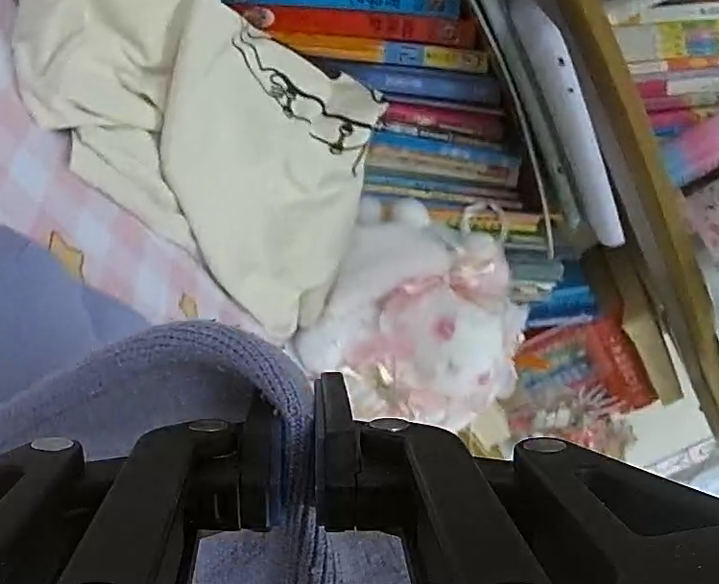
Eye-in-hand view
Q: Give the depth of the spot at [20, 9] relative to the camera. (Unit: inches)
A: 14.4 in
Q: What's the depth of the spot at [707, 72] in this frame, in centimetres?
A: 56.2 cm
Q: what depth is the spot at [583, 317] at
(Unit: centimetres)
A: 75.0 cm
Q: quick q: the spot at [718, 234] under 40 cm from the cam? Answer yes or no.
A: no
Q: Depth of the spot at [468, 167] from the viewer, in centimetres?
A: 61.7 cm
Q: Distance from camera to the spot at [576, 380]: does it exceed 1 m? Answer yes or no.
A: no
